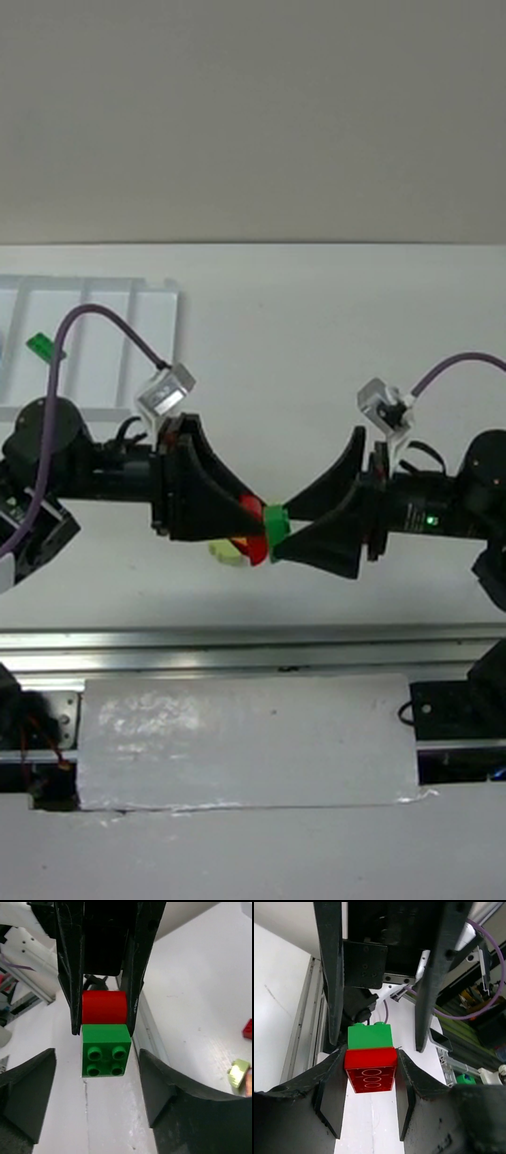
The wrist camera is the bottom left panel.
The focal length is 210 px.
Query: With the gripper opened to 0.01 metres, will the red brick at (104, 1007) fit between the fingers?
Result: no
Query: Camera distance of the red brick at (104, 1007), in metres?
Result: It's about 0.144 metres away.
